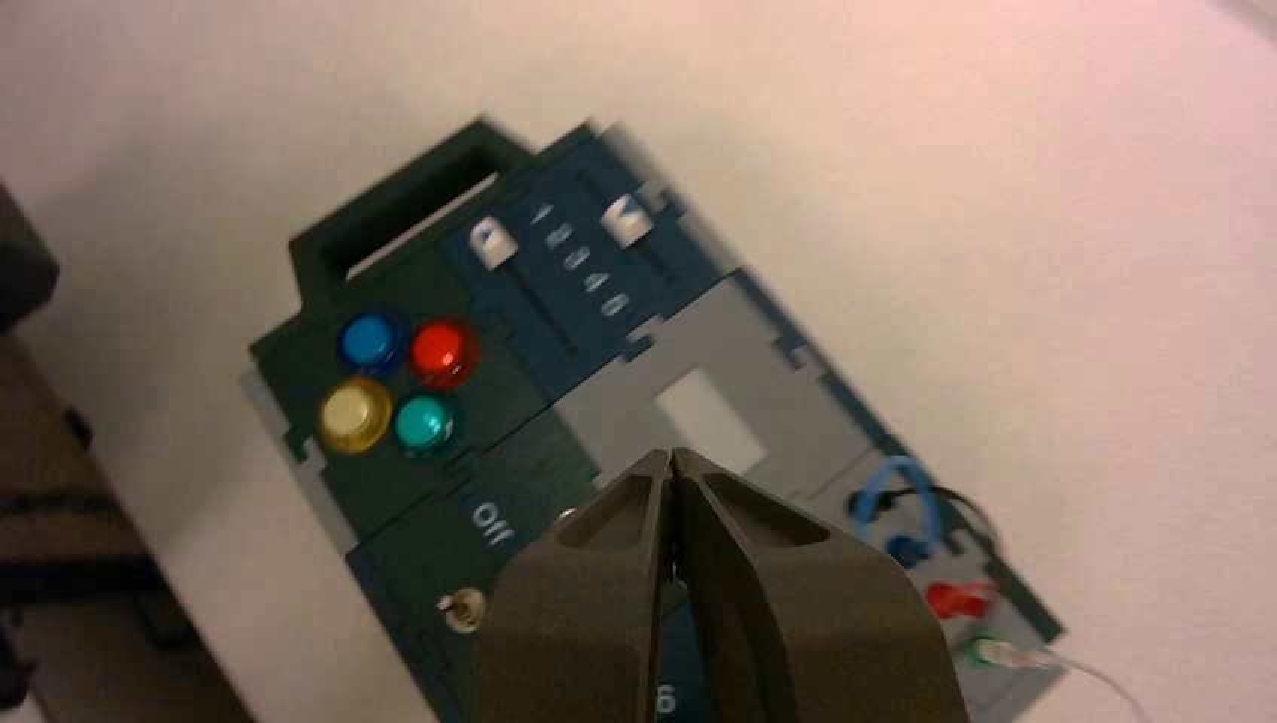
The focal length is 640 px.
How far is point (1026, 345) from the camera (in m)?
0.369
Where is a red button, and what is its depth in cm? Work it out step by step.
Position in the image: (443, 351)
Opposite edges: (433, 388), (450, 321)
Size in pixels = √((450 − 433)² + (388 − 321)²) = 69 px
Real size ≈ 3.1 cm
Distance from the camera = focal length × real size ÷ size in pixels = 640 × 3.1 ÷ 69 = 28.8 cm
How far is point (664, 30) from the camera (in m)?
0.443
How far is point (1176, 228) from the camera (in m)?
0.385
